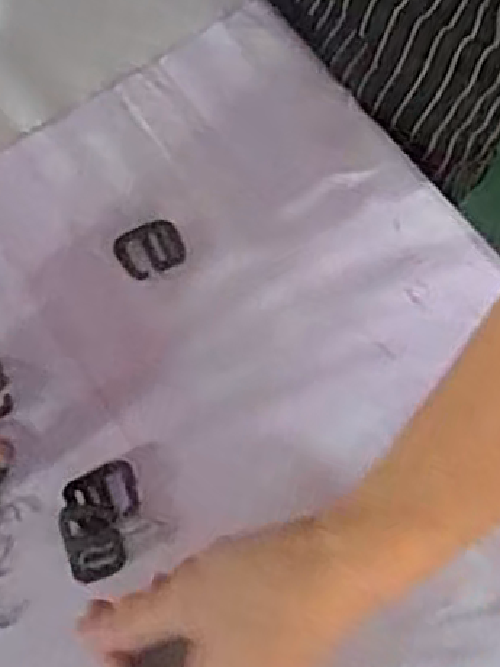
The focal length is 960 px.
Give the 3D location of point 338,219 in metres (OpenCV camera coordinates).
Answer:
(0.045, -0.059, 0.498)

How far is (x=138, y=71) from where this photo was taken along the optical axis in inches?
20.22

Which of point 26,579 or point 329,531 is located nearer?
point 329,531

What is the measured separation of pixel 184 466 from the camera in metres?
0.452

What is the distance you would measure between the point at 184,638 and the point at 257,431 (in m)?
0.123

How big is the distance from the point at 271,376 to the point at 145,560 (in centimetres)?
10.5

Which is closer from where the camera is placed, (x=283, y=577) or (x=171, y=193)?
(x=283, y=577)

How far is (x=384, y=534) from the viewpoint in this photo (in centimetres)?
32.6

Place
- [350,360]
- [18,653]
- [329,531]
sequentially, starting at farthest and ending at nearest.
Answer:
[350,360]
[18,653]
[329,531]

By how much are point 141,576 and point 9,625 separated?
0.062m

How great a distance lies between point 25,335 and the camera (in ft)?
1.528

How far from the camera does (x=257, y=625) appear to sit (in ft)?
1.136

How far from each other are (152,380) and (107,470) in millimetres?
48

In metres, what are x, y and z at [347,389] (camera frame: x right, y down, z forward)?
(0.046, 0.026, 0.474)

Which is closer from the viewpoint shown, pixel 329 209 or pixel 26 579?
pixel 26 579

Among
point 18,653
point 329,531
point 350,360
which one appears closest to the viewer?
point 329,531

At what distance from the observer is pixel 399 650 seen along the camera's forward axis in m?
0.448

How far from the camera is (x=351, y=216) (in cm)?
49.9

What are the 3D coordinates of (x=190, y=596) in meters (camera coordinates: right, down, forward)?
(-0.023, 0.096, 0.364)

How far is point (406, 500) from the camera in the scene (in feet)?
1.070

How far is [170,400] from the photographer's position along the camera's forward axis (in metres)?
0.461

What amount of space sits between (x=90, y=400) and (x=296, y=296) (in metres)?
0.114

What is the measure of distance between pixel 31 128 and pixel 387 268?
198 mm
